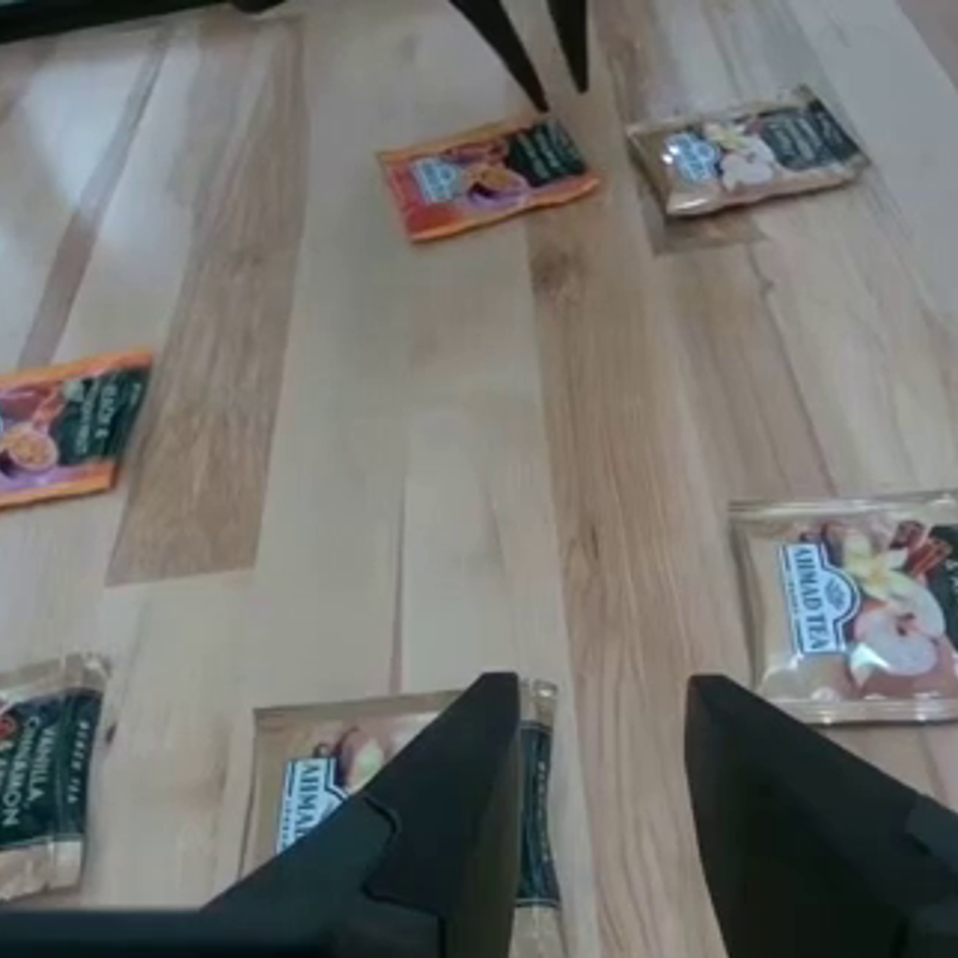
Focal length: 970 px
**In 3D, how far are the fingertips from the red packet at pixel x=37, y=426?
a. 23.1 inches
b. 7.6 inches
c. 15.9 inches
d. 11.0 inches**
d

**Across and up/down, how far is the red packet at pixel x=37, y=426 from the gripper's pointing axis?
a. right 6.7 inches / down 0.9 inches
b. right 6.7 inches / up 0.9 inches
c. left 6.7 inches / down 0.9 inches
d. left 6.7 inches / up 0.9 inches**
c

